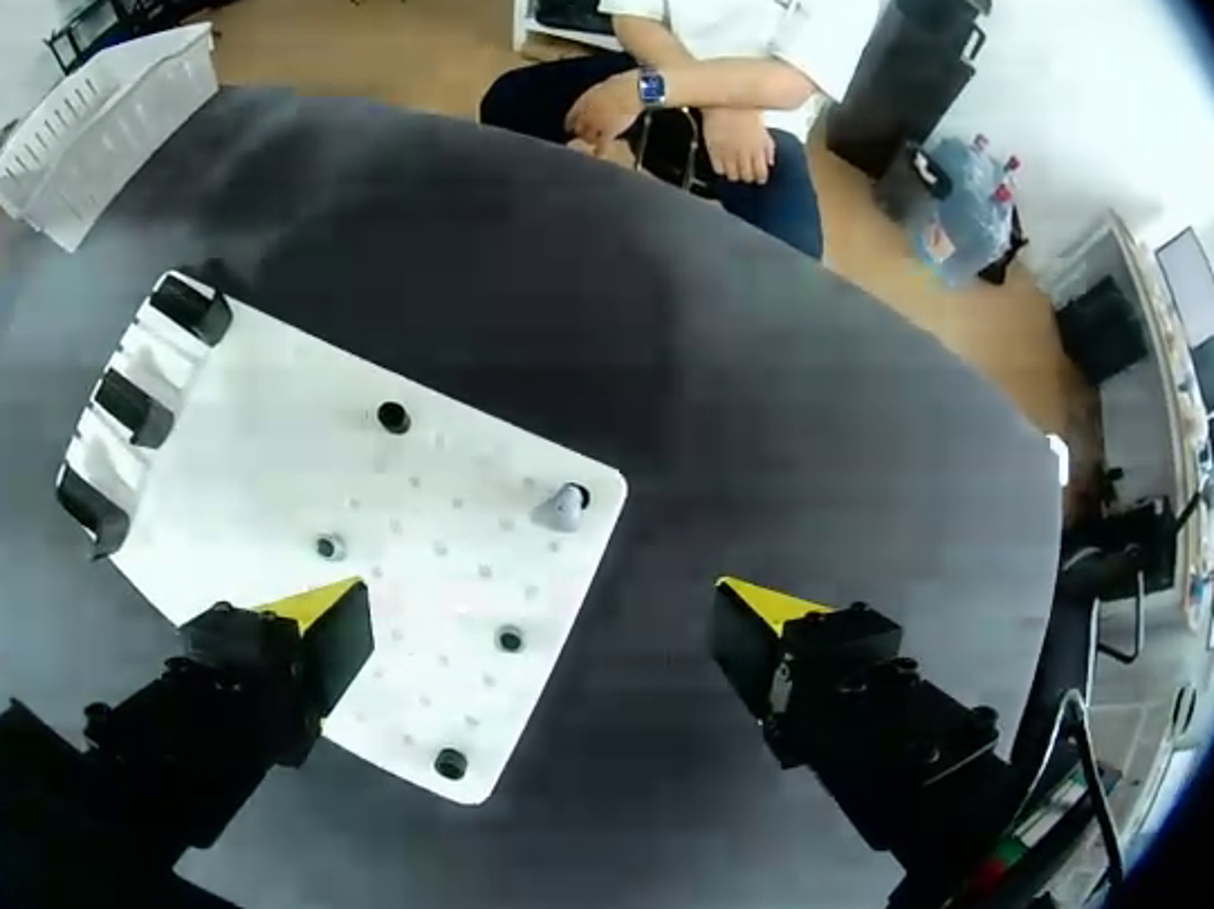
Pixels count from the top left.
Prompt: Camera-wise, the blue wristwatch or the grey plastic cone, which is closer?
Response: the grey plastic cone

